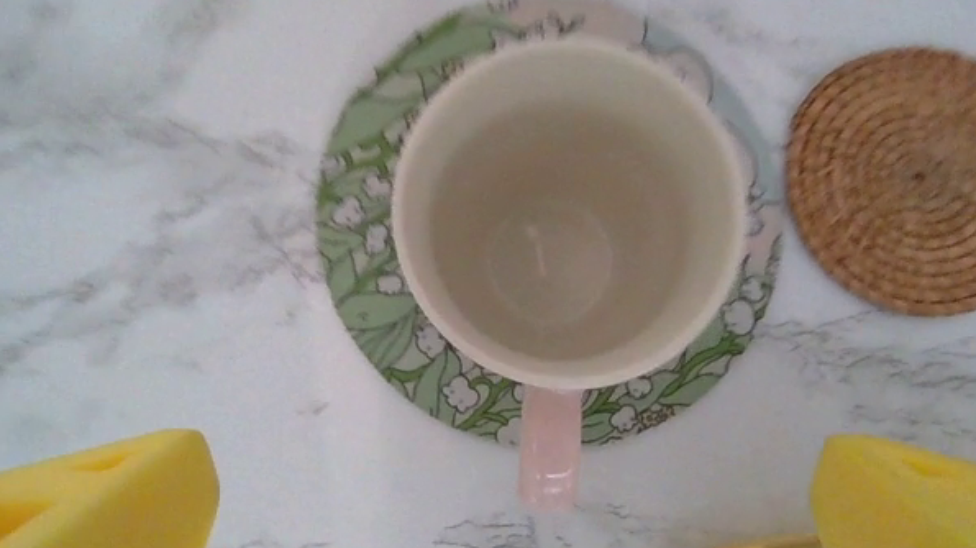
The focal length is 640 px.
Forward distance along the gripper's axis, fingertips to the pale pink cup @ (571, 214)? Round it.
approx. 0.16m
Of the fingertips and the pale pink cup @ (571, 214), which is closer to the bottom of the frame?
the fingertips
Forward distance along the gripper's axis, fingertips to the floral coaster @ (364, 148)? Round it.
approx. 0.18m
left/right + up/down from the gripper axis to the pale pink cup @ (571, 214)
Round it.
0.02m to the right, then 0.03m down
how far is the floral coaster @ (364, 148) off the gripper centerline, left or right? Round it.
0.06m to the left
